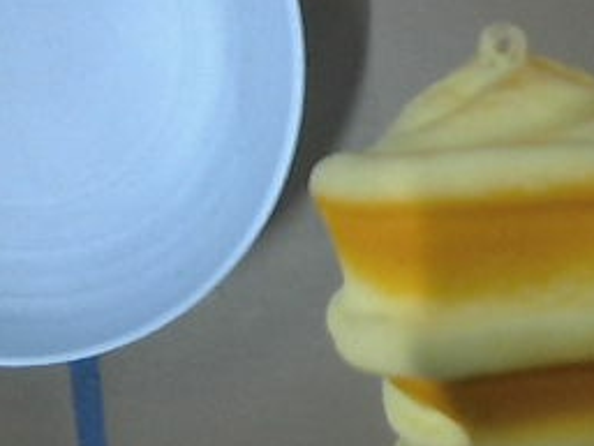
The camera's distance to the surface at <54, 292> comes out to 0.36 meters.
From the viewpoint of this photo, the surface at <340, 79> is 0.32 meters away.
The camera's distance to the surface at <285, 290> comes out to 0.35 meters.
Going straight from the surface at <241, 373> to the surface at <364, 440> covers 0.05 meters.
